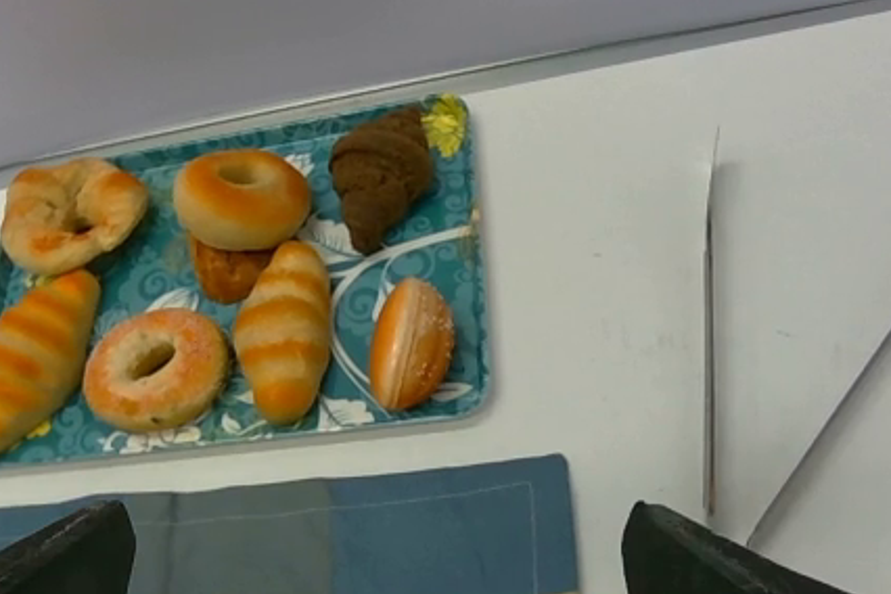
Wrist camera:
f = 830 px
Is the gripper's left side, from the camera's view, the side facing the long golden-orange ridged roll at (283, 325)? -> yes
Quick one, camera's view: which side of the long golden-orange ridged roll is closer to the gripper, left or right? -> right
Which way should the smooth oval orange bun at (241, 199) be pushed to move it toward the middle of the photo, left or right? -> right
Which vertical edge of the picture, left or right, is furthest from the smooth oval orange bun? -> right
